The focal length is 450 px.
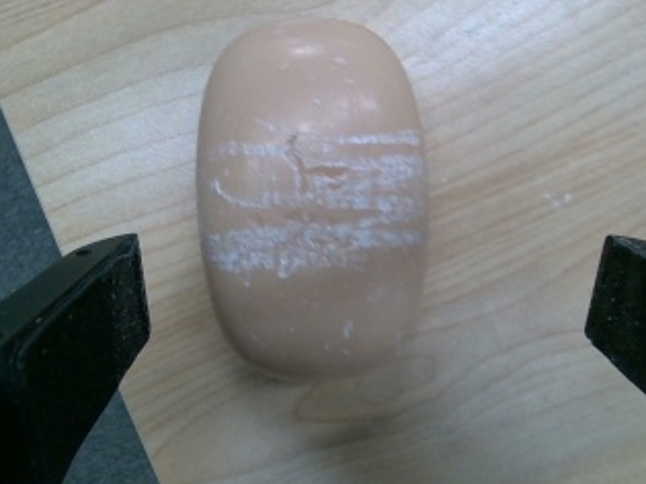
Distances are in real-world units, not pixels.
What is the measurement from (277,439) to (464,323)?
6.7 centimetres

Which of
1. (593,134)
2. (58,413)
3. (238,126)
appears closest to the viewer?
(58,413)

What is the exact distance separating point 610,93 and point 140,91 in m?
0.134

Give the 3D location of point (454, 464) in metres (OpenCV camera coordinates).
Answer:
(0.040, 0.069, 0.137)

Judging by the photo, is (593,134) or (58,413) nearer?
(58,413)

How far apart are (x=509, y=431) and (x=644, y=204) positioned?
0.259 feet

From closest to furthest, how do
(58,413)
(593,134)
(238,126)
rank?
(58,413)
(238,126)
(593,134)

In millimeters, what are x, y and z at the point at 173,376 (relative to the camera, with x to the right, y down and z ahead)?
(-45, 41, 134)

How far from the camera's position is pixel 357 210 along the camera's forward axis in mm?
103

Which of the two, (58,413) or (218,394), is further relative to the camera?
(218,394)

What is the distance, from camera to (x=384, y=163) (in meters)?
0.103

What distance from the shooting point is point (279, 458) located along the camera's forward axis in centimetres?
13.7

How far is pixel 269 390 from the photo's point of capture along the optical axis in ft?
0.442

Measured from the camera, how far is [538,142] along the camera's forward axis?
129 mm

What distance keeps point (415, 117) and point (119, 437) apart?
0.859m

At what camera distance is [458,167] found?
129 mm

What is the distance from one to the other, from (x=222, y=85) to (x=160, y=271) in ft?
0.190

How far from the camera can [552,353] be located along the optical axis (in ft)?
0.440

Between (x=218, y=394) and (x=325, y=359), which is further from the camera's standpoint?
(x=218, y=394)

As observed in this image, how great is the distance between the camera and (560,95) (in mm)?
127

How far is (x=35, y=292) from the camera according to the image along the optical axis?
0.220 feet

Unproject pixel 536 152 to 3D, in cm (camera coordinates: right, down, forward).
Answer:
(6.2, -2.6, 12.9)
